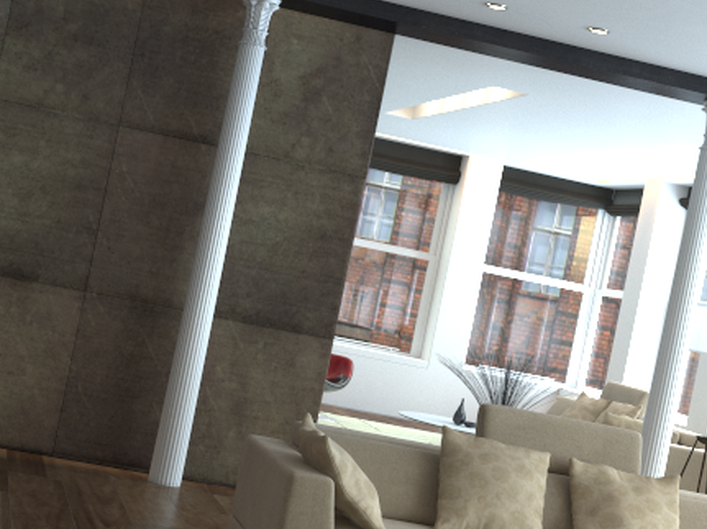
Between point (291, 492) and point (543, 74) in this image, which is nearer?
point (291, 492)

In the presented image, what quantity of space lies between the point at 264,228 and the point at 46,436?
5.89 feet

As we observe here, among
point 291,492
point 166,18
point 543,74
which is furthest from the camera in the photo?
point 543,74

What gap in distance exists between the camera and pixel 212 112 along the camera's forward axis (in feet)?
28.4

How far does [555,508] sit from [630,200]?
10.2 m

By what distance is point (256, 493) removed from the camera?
6.19m

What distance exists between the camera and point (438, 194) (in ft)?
54.1

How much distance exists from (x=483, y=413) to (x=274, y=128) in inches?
108

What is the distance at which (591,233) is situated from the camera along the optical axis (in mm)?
16954

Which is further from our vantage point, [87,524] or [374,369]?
[374,369]

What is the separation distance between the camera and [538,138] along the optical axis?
1349 centimetres

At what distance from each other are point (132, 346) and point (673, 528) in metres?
3.44

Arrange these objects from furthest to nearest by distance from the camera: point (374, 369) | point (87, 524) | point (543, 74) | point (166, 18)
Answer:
point (374, 369)
point (543, 74)
point (166, 18)
point (87, 524)

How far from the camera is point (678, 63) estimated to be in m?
8.68

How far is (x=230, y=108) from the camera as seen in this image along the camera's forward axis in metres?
8.40

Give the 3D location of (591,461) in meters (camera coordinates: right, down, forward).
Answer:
(1.08, 0.90, 6.76)

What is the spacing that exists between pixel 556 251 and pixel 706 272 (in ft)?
8.22

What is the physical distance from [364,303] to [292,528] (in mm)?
10606

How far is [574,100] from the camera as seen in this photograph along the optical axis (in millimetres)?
10846

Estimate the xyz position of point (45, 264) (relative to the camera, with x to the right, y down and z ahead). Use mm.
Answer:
(-1812, 0, 8433)

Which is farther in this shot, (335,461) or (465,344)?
(465,344)

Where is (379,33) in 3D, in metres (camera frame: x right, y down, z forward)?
(0.16, -1.41, 8.88)

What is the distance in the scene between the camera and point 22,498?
7.04m
